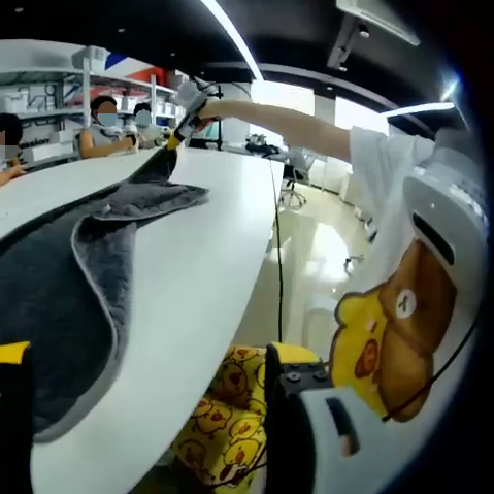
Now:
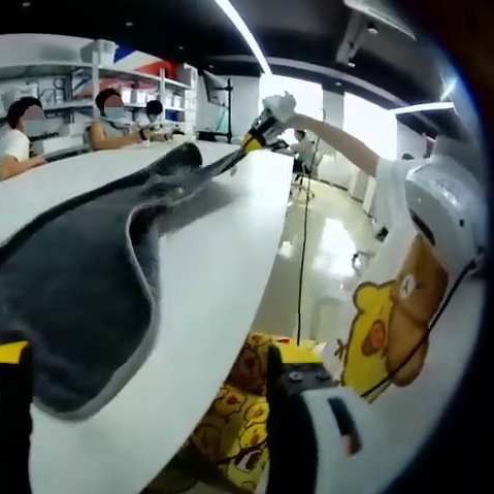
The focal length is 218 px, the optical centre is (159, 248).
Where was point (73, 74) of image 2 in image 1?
[65, 81]
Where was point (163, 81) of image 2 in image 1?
[154, 88]
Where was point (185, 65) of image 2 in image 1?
[176, 72]
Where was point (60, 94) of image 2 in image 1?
[51, 101]
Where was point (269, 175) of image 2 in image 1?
[257, 181]
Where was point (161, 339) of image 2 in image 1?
[128, 363]
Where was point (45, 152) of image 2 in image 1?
[35, 159]
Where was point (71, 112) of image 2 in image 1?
[62, 119]
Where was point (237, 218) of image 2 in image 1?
[220, 228]
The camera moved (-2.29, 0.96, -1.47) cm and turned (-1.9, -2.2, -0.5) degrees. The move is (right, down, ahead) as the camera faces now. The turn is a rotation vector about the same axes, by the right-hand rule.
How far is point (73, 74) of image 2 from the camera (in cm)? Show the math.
Match in image 1: (65, 81)
Lens distortion: too large to triangulate
Depth by eye ≈ 244.1 cm
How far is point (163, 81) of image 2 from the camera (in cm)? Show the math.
Match in image 1: (154, 88)
Lens distortion: too large to triangulate
Depth by eye ≈ 355.6 cm
